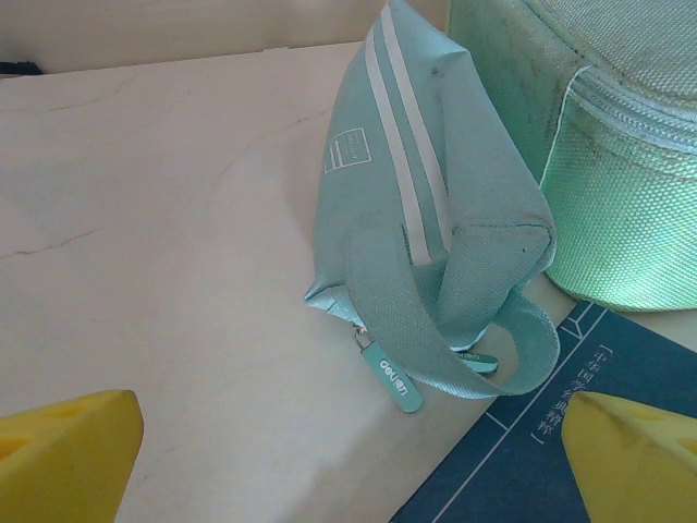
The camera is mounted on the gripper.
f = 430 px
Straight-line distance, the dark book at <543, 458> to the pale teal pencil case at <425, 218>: 10 centimetres.
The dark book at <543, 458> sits 14 centimetres from the camera.
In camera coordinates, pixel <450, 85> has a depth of 21 centimetres.
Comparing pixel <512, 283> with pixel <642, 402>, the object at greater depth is pixel <642, 402>.
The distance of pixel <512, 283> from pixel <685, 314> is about 10 centimetres.
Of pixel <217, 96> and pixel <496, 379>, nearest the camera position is pixel <496, 379>.
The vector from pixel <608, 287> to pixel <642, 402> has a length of 4 centimetres.
